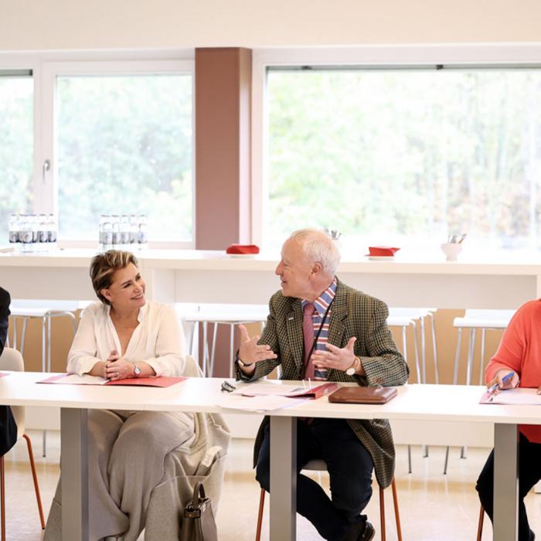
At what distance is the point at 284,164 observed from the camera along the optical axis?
1159 cm

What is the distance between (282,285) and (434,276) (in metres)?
2.52

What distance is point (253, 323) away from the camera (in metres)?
11.4

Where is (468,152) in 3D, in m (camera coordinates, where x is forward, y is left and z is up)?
(11.23, -1.25, 0.74)

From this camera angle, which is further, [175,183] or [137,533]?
[175,183]

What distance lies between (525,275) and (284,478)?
3.41 meters

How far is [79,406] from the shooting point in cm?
543

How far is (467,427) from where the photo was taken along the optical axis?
8.69 metres

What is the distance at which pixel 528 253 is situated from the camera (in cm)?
1079

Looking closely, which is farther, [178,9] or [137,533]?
[178,9]

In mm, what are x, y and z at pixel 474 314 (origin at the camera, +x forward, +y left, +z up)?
(9481, -1086, -236)

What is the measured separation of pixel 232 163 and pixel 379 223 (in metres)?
1.13

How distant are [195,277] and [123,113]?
2912mm

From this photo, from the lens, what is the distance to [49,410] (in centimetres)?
934

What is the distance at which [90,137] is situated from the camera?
1178 centimetres

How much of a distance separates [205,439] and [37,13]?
535 cm

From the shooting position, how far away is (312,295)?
6146 mm

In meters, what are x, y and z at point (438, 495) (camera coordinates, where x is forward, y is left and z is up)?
(8.03, -0.76, -1.01)

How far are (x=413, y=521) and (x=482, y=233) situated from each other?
13.6 ft

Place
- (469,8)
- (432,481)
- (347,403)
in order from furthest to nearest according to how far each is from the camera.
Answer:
1. (469,8)
2. (432,481)
3. (347,403)

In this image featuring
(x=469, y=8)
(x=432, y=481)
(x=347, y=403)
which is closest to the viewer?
(x=347, y=403)

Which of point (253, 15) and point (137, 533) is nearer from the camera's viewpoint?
point (137, 533)

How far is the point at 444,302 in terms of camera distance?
8.58m
